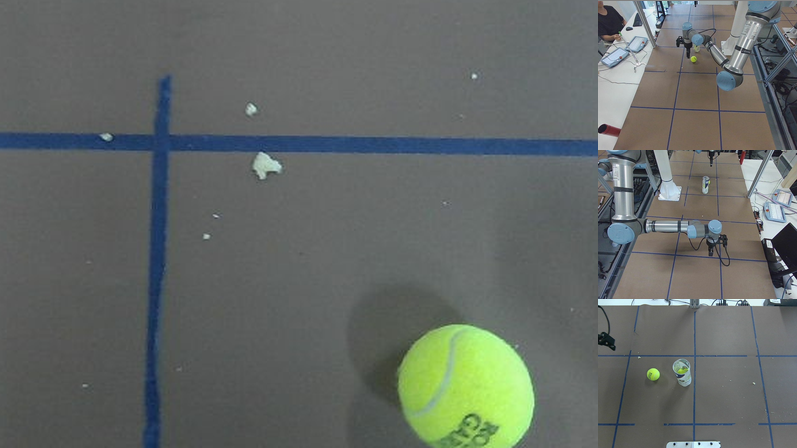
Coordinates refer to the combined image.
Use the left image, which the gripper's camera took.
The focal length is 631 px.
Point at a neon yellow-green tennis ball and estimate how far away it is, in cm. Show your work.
Position in the image: (466, 394)
Endpoints: (420, 438), (511, 347)
Size in the image = √((511 - 420)² + (438 - 347)²) = 129 px
Real size ≈ 6.7 cm
Depth = focal length · real size / size in the image = 631 · 6.7 / 129 = 32.8 cm
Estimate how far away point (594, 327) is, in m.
0.380
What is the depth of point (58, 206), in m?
0.360
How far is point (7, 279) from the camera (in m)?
0.357
